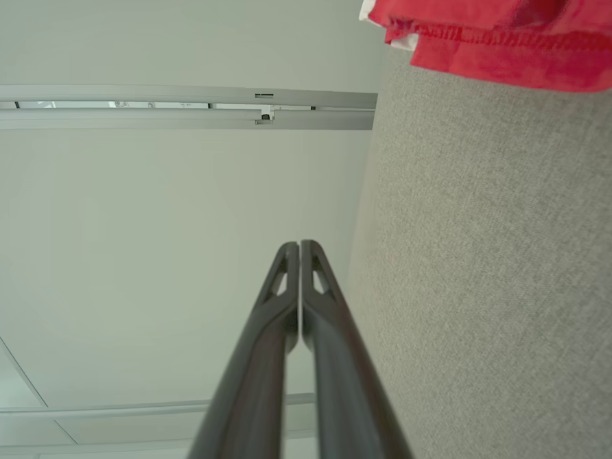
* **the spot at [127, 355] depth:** 957 mm
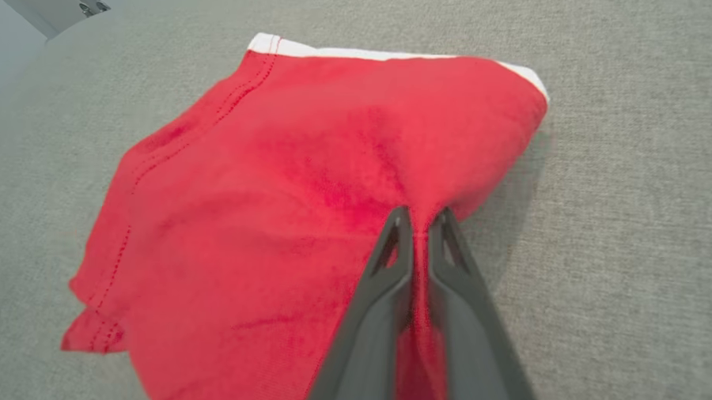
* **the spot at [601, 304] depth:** 125 mm
